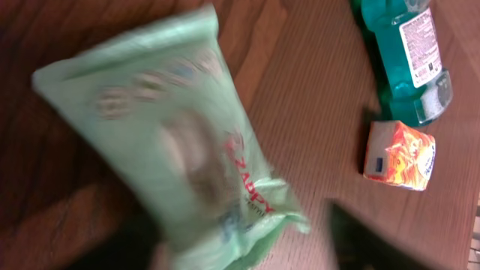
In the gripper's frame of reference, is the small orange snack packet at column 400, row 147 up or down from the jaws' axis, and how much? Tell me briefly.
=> Go 2.1 cm down.
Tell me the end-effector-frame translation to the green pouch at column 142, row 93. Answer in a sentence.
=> The gripper should go 4.0 cm left, 4.4 cm up and 2.9 cm forward.
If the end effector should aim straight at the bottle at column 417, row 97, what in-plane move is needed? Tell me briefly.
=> 15.8 cm right and 1.2 cm up should do it.
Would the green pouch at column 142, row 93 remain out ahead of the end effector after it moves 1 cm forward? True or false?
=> True
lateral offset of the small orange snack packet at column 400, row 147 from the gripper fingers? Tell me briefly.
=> It comes to 13.4 cm right.
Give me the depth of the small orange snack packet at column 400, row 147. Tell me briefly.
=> 19.9 cm.
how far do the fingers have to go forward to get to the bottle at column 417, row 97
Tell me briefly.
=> 13.7 cm.
